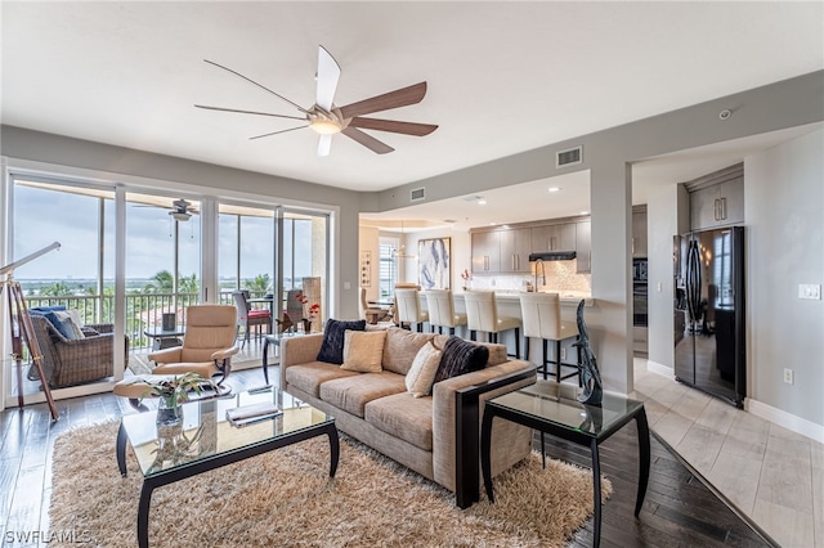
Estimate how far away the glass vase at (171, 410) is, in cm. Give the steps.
Endpoints: (170, 394), (170, 425)
Real span ≈ 19.5 cm
Span in pixels = 425 - 394 = 31 px
Focal length ≈ 370 px
Distance from the camera = focal length × real span / span in pixels = 370 × 19.5 / 31 = 232.7 cm
